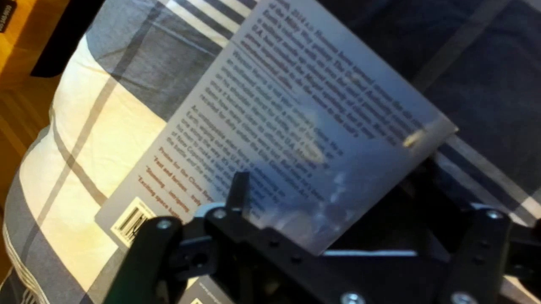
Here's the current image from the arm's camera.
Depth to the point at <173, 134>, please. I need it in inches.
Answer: 6.6 inches
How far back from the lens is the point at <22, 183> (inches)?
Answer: 11.4 inches
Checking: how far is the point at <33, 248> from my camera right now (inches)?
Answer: 10.8 inches
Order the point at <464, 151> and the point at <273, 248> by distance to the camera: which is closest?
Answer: the point at <273, 248>
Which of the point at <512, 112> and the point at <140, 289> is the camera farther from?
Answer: the point at <512, 112>
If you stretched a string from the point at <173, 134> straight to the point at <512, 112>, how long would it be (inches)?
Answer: 6.5 inches
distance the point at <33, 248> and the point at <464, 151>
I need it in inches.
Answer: 13.4 inches
